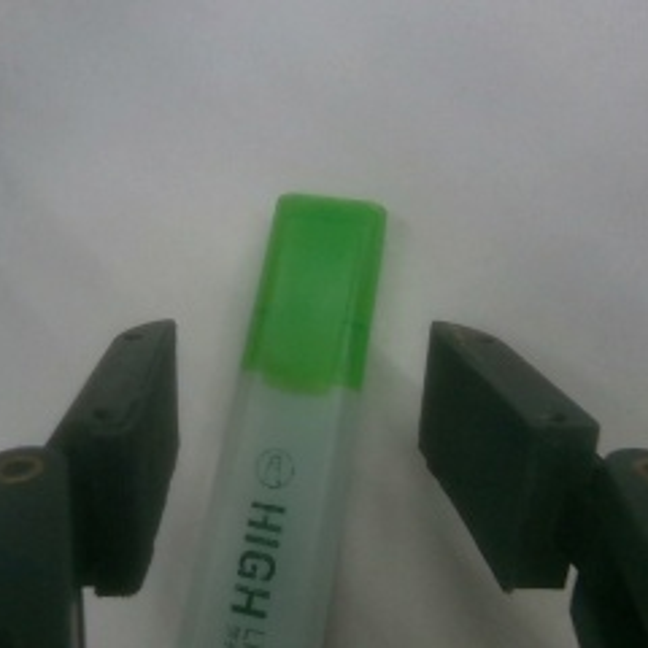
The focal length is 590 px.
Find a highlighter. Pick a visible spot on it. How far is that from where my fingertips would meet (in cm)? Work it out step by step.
Where the fingertips would meet: at (293, 369), depth ≈ 11.2 cm
Highlighter: at (314, 290), depth ≈ 11.2 cm
Forward = object depth - fingertip depth = 11.2 - 11.2 = 0.0 cm
Right of the fingertips ≈ 0.4 cm
Down from the fingertips ≈ -1.5 cm
Distance = √(forward² + right² + down²) = √(0.0² + 0.4² + (-1.5)²) = 1.6 cm
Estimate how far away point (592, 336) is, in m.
0.116
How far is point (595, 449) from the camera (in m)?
0.068
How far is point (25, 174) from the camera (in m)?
0.147
